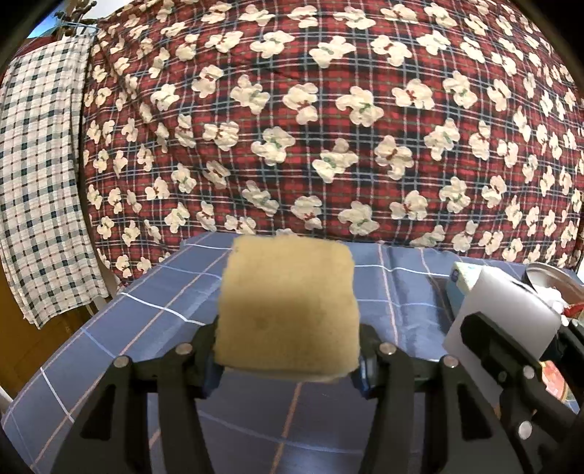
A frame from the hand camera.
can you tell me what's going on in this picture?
a blurry tan object sits close to the camera between dark gripper parts, over a cloth-covered table with patterned fabric hanging behind it.
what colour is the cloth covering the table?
it's blue with thin lighter lines.
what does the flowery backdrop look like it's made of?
it looks like it's made of fabric.
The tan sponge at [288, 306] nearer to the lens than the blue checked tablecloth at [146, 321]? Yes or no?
yes
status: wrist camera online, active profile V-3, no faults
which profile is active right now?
the active profile is V-3.
